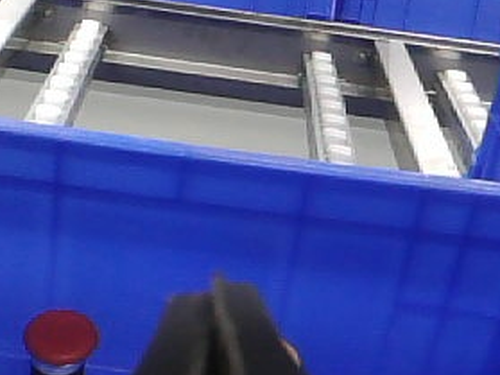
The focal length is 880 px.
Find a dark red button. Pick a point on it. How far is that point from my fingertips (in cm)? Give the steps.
Where the fingertips would meet: at (217, 356), depth ≈ 11.7 cm
Dark red button: at (60, 336), depth ≈ 46.5 cm
Forward = object depth - fingertip depth = 46.5 - 11.7 = 34.8 cm
Right of the fingertips ≈ -7.4 cm
Down from the fingertips ≈ 8.5 cm
Straight-line distance = √(forward² + right² + down²) = √(34.8² + (-7.4)² + 8.5²) = 36.6 cm
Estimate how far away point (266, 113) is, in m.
1.120
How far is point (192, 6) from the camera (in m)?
1.174
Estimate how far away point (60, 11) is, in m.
1.155
